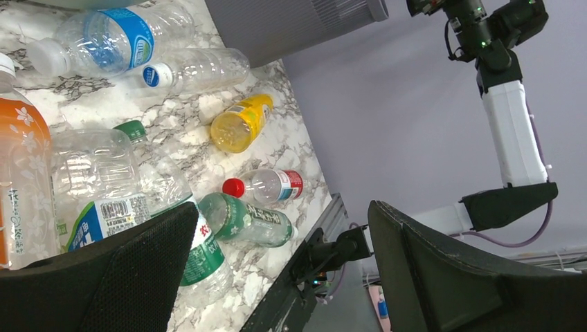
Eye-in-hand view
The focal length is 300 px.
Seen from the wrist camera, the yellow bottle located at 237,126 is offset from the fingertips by 8.2 centimeters to the left.
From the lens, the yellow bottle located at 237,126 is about 47.1 centimeters away.
